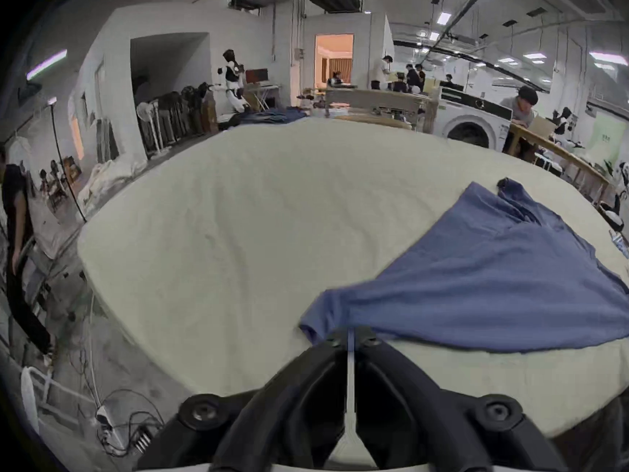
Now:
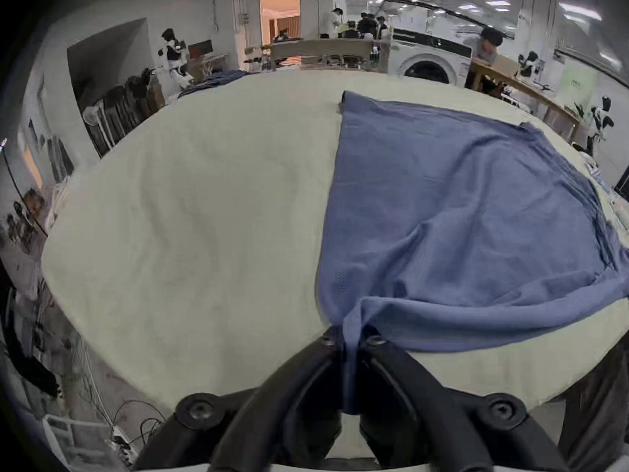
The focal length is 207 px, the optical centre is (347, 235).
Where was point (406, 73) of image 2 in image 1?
[449, 134]
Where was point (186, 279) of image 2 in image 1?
[279, 322]
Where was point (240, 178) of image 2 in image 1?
[323, 239]
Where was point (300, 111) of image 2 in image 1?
[366, 175]
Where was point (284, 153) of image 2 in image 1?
[359, 221]
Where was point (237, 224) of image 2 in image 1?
[326, 282]
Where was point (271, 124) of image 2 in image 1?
[342, 186]
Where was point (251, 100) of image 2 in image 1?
[317, 152]
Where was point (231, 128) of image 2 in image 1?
[305, 181]
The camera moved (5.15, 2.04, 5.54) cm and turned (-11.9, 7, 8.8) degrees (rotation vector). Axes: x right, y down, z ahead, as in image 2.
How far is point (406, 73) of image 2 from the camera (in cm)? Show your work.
In image 1: (449, 134)
Lens distortion: too large to triangulate
Estimated depth ≈ 110.6 cm
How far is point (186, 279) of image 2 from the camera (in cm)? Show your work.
In image 1: (279, 322)
Lens distortion: too large to triangulate
Estimated depth ≈ 13.0 cm
